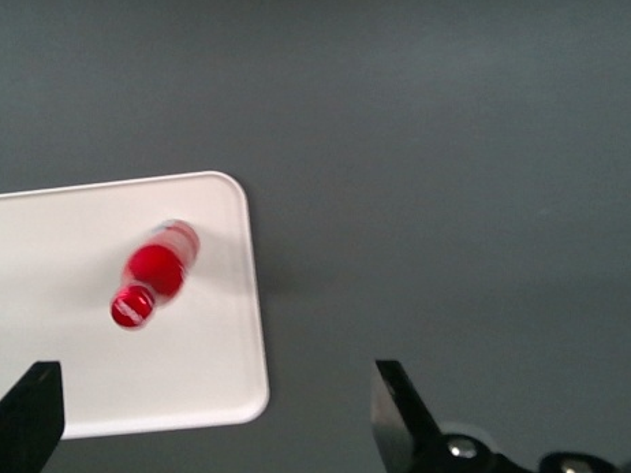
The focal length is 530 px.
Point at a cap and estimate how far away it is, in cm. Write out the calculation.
Position in the image: (134, 301)
Endpoints: (111, 306), (153, 306)
Size in pixels = 153 - 111 = 42 px
True size ≈ 2.8 cm
Distance = focal length × true size / size in pixels = 530 × 2.8 / 42 = 35.3 cm
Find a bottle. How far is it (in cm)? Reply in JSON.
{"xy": [155, 269], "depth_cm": 39.8}
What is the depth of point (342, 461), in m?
0.573
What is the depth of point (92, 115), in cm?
53.1
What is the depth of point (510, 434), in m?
0.569
